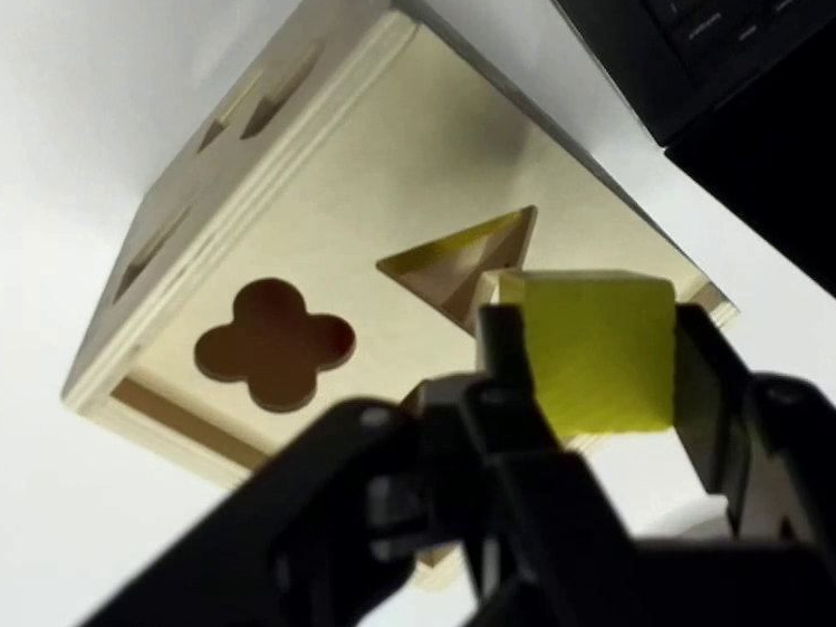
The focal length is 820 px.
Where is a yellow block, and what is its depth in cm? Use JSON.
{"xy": [598, 314], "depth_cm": 16.2}
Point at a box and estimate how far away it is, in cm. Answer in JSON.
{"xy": [366, 183], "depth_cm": 21.9}
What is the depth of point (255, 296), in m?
0.231
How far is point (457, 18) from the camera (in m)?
0.335
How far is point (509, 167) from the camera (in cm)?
22.4
